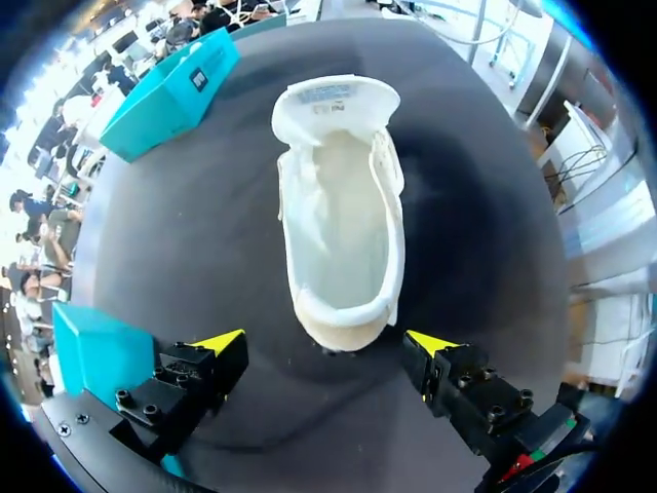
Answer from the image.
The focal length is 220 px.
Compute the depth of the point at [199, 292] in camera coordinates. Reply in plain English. 24.5 centimeters, roughly.
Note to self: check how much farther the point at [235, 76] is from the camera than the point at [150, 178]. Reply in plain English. About 5.4 centimeters further away.
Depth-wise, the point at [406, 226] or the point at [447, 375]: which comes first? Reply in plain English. The nearer one is the point at [447, 375].
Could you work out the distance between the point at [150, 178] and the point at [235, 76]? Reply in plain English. My estimate is 33.0 centimeters.
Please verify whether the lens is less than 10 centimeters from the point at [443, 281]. no
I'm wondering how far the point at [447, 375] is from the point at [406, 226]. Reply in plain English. About 18.8 centimeters.
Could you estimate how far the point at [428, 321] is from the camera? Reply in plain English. I'd say 19.8 centimeters.
